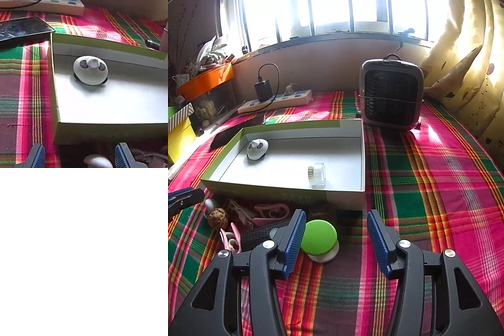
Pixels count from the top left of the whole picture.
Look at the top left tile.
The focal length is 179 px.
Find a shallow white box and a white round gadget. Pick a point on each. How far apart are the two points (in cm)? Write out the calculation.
Shallow white box: at (125, 128), depth ~ 15.1 cm
White round gadget: at (90, 69), depth ~ 21.7 cm
Gap in the image plane ~ 6.8 cm
Depth gap = 21.7 - 15.1 = 6.6 cm
Total distance = sqrt(gap in the image plane**2 + depth gap**2) = sqrt(6.8**2 + 6.6**2) = 9.5 cm
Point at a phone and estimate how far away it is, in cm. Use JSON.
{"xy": [4, 34], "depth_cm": 24.3}
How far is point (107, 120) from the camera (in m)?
0.191
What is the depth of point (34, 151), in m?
0.102
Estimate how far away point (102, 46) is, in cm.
25.1
